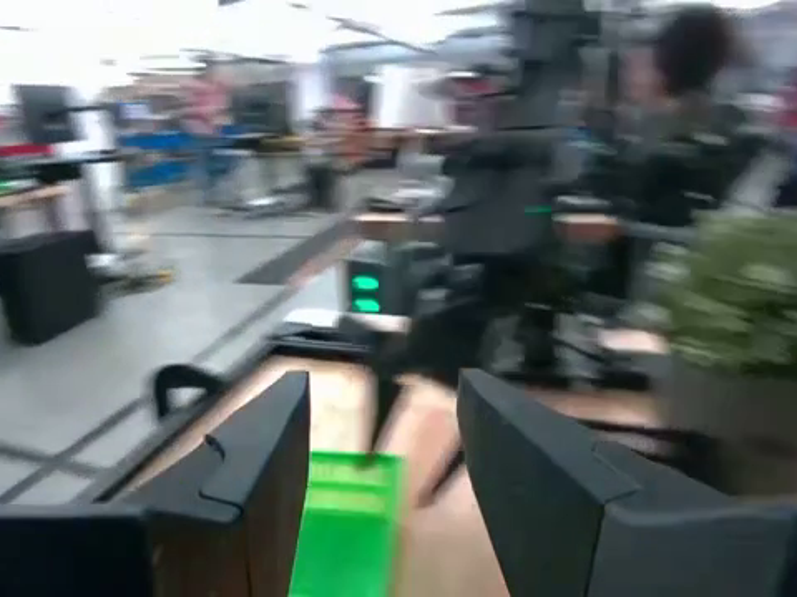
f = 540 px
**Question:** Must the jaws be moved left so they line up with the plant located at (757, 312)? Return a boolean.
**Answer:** False

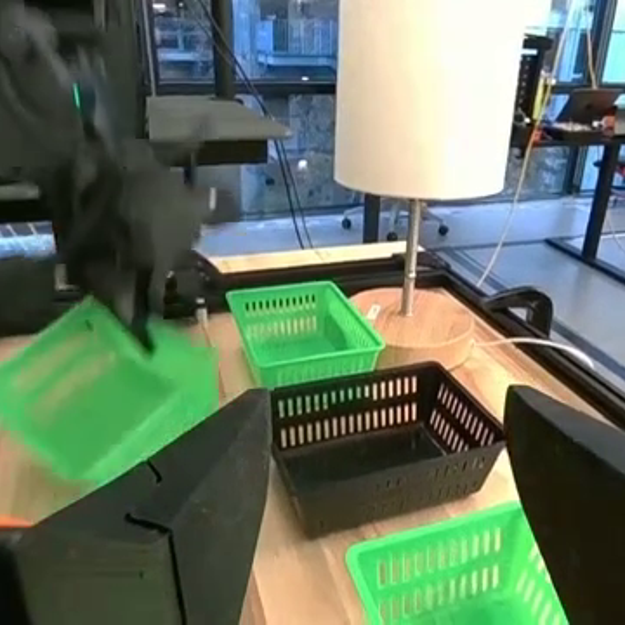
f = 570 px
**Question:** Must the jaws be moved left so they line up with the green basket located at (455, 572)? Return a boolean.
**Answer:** False

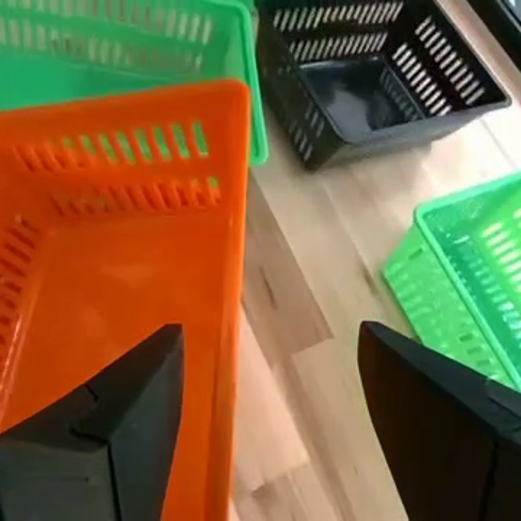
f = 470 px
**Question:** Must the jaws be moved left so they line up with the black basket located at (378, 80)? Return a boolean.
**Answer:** False

